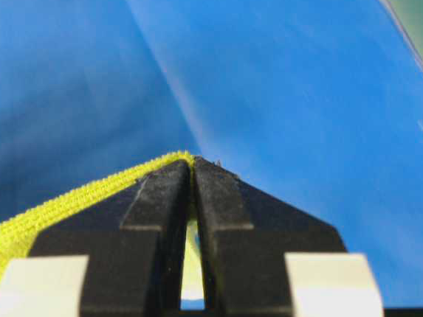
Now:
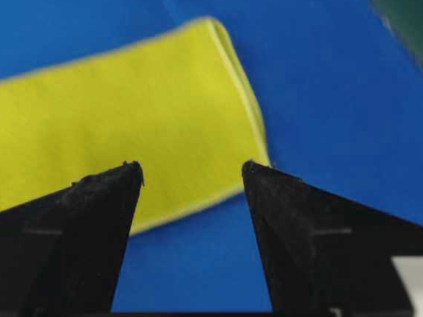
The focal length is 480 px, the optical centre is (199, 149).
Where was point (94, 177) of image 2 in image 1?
on the gripper
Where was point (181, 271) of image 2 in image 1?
hidden
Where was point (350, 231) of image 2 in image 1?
on the gripper
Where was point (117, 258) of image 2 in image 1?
on the gripper
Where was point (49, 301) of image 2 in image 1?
on the gripper
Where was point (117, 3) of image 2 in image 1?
out of view
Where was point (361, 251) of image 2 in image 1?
on the gripper
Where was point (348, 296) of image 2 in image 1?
on the gripper
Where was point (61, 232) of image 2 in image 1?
on the gripper
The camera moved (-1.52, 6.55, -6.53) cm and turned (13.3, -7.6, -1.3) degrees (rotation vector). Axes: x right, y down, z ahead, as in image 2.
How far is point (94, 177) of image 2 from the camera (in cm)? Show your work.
In image 1: it moves with the camera, so can't triangulate
Depth by eye ≈ 12.9 cm
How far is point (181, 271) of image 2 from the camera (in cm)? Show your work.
In image 1: hidden, so can't triangulate
Depth by eye ≈ 30.9 cm
